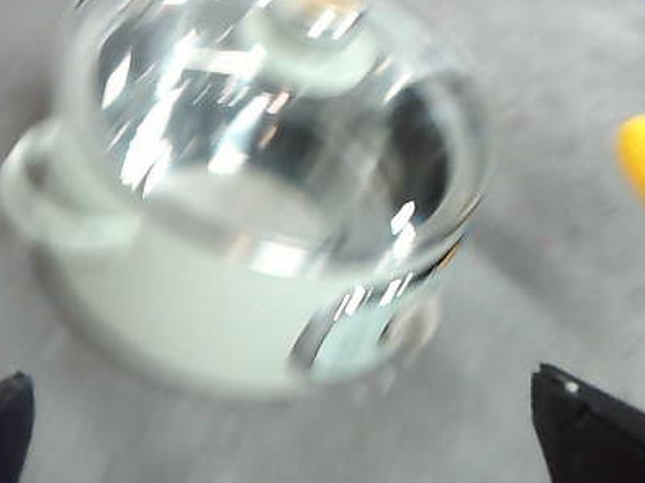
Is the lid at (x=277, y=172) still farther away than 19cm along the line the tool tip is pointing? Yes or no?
yes
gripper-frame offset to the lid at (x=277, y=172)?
left by 0.5cm; down by 6.5cm; forward by 39.3cm
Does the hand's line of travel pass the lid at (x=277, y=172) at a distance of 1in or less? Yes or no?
no
